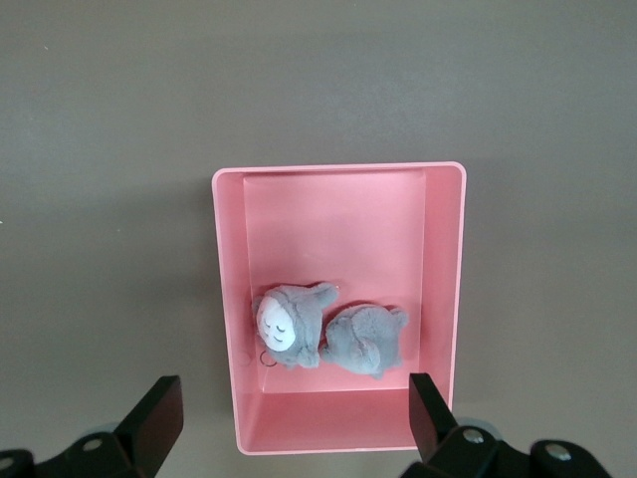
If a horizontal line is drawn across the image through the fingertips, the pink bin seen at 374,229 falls above it.
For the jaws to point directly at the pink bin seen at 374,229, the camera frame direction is up.
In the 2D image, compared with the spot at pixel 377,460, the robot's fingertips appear higher.
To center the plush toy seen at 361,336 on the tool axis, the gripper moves 5.9 centimetres to the right and 7.8 centimetres down.
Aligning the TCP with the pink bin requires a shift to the right.
